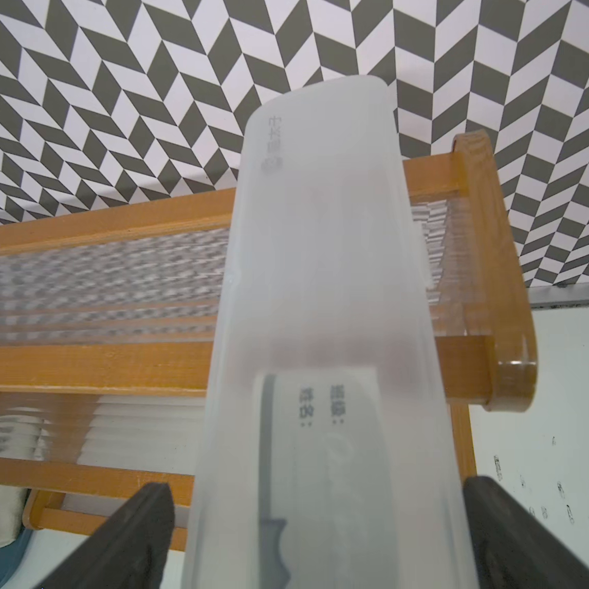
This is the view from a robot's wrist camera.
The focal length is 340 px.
Depth aside, aligning with the frosted white pencil case at (x=313, y=271) needs a move of 0.4 cm to the right and 4.1 cm up.
Moving straight along its axis, the tool tip reaches the level of the frosted white pencil case at (x=313, y=271) after 4.8 cm.
